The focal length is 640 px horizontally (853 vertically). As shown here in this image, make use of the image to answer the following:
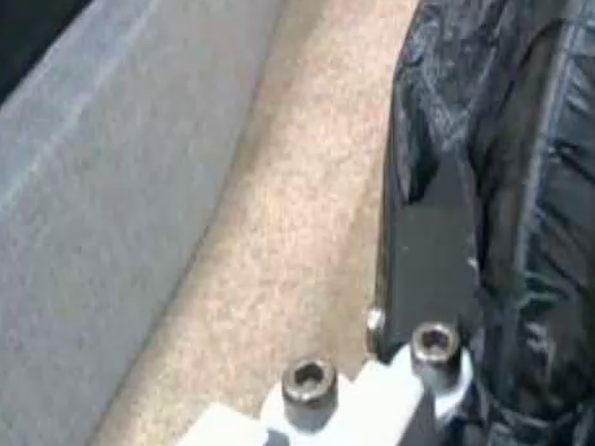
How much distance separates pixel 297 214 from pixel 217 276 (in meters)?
0.080

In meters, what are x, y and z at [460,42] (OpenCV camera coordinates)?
(0.032, -0.027, 0.123)

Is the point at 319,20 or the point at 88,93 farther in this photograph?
the point at 319,20

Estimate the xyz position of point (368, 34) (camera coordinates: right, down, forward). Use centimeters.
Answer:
(8.1, -16.0, 71.0)

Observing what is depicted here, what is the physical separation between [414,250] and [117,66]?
0.388 m

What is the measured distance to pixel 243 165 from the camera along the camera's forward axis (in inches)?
24.95

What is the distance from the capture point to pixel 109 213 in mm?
474

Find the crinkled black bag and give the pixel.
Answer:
[555,118]

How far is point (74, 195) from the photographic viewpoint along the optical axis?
443mm

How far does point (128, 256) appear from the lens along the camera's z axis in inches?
19.75

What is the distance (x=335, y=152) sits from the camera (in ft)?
2.025

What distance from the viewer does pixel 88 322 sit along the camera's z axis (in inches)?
18.69

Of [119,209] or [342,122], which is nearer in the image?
[119,209]

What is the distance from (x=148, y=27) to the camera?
488mm

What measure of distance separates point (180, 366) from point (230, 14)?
9.52 inches

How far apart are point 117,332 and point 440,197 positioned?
0.425 meters

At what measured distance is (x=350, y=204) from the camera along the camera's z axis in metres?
0.576

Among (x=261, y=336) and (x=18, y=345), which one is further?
(x=261, y=336)
